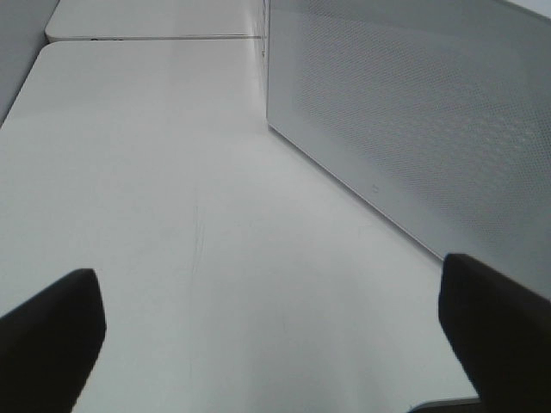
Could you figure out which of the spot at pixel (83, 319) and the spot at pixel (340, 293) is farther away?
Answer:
The spot at pixel (340, 293) is more distant.
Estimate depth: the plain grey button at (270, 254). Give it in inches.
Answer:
The camera can't see the plain grey button from here.
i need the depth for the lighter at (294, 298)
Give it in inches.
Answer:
I can't answer that: there isn't a lighter in the photo.
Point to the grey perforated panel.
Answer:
(413, 112)
